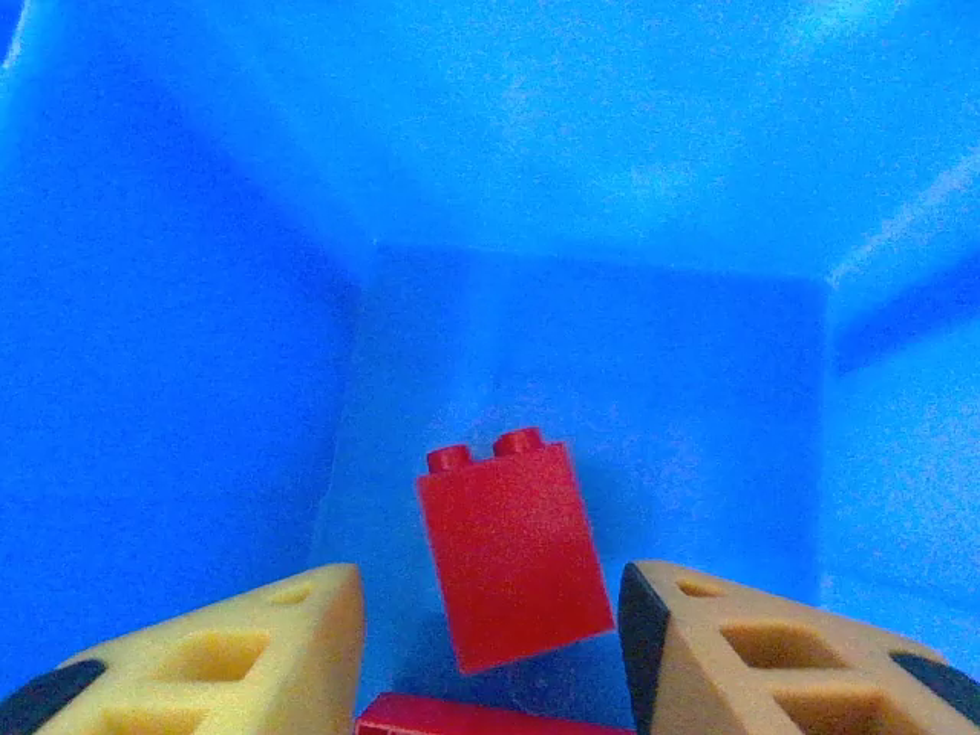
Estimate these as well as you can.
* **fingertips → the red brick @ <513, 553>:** 3 cm
